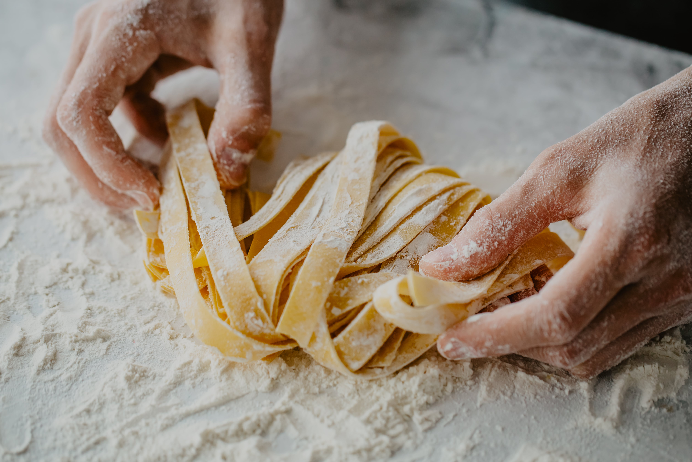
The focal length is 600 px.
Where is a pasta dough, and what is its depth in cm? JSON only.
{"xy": [322, 250], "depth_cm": 25.4}
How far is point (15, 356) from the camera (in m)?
0.262
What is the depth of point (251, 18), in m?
0.333
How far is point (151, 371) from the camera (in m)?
0.259
